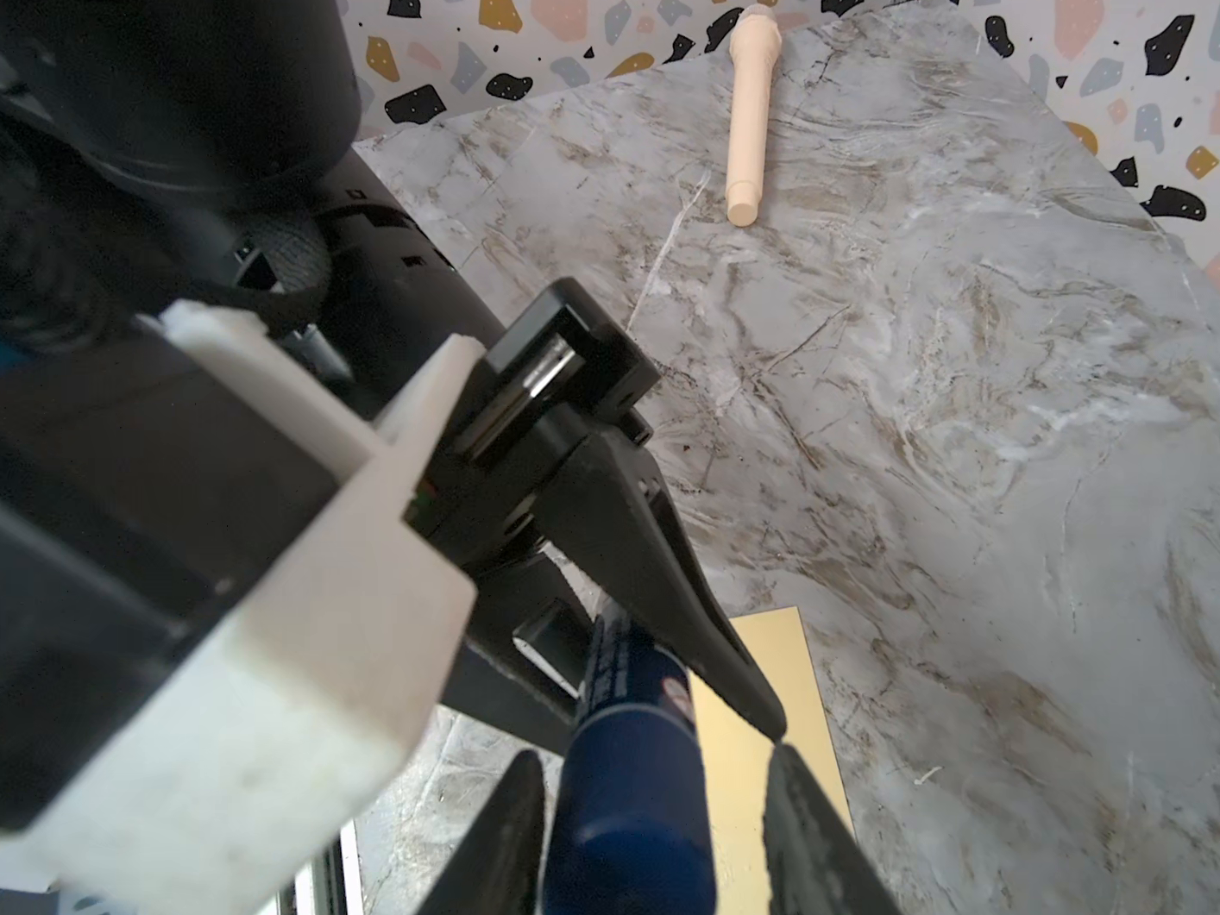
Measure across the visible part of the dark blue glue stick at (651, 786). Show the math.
True span ≈ 2.2 cm
Opposite edges: (560, 786), (704, 786)
Apparent span = 704 - 560 = 144 px
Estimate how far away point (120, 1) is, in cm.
8.3
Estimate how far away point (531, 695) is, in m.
0.128
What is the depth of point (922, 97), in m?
0.568
